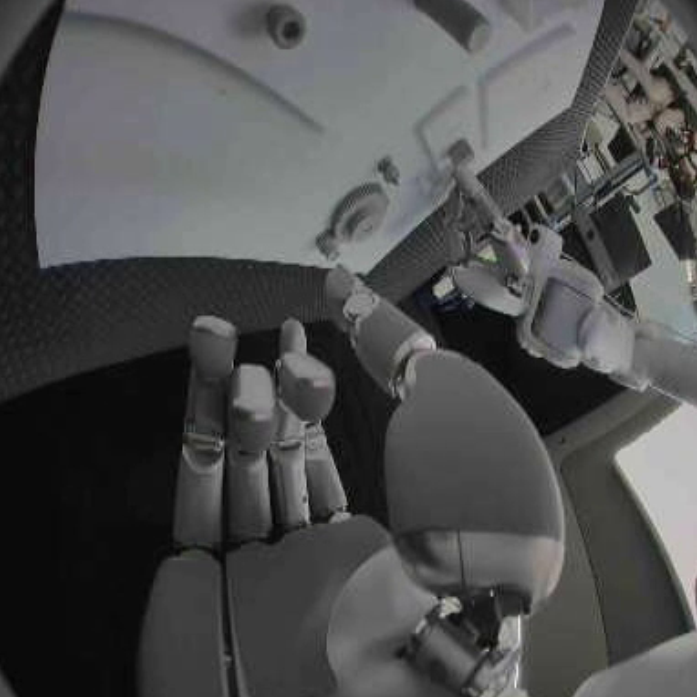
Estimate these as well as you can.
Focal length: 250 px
Question: What's the distance to point <540, 389> from the camera position?
Answer: about 2.079 m

Question: What's the distance from my viewpoint to point <265, 230>?
Answer: about 0.186 m

Question: From the camera, how far is point <252, 192>?
Answer: about 0.147 m

Question: At what distance from the camera does point <243, 137> appear?
Answer: about 0.110 m

Question: how far away is point <449, 130> from the camera in this shot
Answer: about 0.181 m

Question: am i right that point <249, 265> is further from camera than point <332, 112>
Answer: yes

